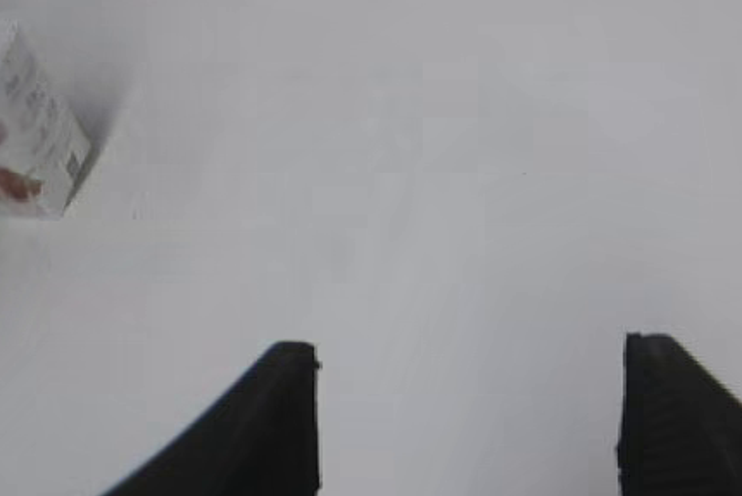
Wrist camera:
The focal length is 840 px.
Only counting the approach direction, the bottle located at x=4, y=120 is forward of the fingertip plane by 11.5in.
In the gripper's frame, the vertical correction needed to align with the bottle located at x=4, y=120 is 1.9in down.
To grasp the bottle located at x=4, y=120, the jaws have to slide left.
